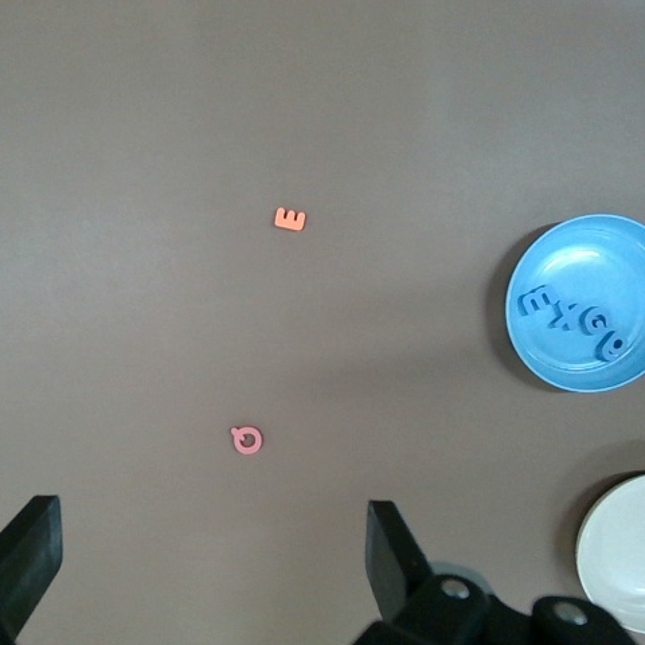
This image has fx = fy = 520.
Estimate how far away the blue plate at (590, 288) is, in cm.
58.5
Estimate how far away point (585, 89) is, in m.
0.576
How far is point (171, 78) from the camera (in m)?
0.575
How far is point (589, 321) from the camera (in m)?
0.592
